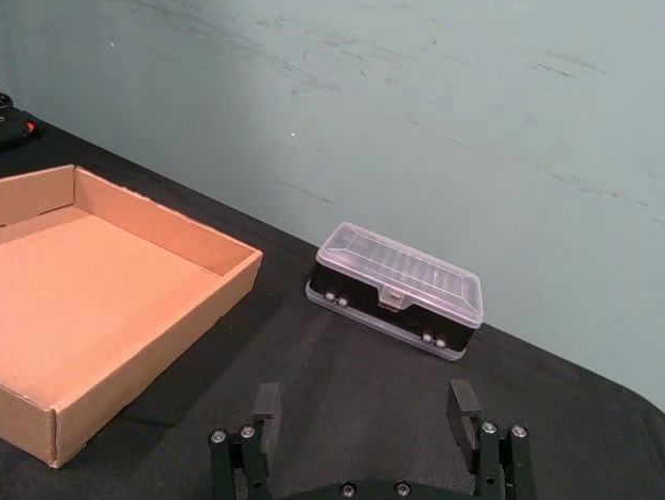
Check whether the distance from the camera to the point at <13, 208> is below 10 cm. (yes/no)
no
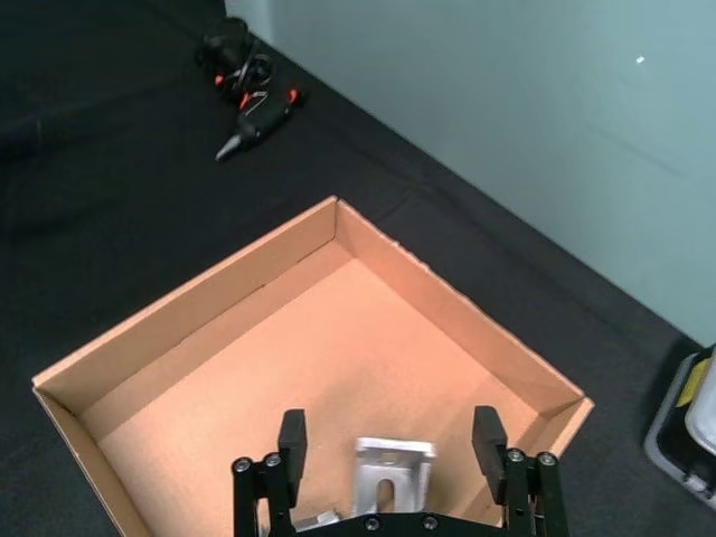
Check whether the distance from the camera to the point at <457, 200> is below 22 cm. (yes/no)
no
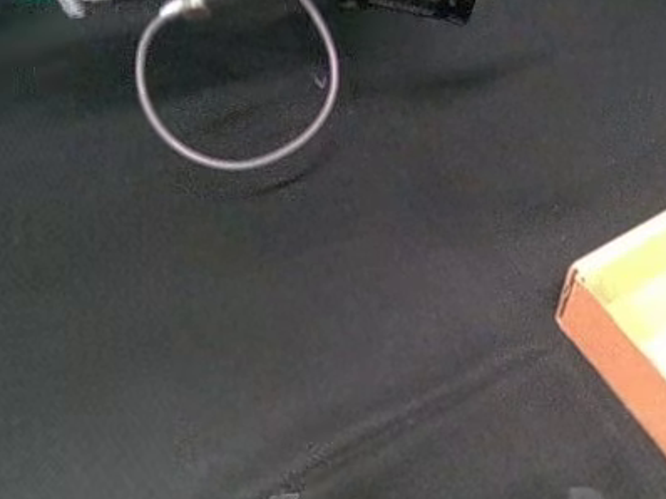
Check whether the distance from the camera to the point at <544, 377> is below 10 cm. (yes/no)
no
